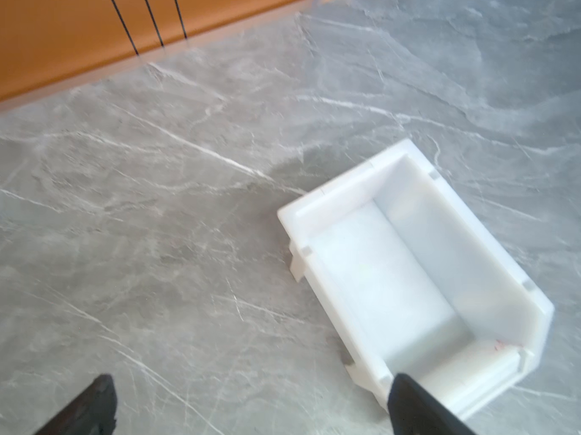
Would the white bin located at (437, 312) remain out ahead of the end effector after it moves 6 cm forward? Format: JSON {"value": true}
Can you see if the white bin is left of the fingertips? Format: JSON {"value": false}
